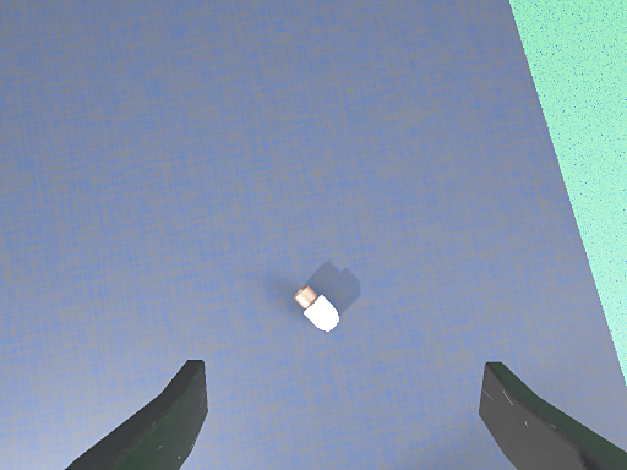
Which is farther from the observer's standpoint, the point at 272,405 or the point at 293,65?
the point at 293,65

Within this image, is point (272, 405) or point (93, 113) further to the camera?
point (93, 113)

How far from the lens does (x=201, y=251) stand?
28.0 cm

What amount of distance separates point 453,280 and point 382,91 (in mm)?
163

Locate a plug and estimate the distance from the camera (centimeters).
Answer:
[317,309], 25.8 centimeters

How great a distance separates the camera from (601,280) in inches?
36.42

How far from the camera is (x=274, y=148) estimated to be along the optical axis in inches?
11.38

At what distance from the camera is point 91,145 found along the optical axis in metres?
0.288

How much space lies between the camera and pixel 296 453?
0.266 m

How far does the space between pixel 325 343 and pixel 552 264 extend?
0.188 meters

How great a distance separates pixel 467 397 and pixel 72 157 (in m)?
0.358

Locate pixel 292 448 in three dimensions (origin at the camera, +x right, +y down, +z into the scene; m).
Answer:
(-0.016, 0.158, 0.266)

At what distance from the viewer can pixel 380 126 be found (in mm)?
291

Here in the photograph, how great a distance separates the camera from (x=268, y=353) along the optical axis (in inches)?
10.75

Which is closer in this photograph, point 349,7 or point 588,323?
point 588,323

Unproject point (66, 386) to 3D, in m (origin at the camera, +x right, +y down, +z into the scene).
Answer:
(-0.185, 0.113, 0.270)

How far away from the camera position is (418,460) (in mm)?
266

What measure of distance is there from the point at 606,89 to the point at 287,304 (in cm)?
116.4
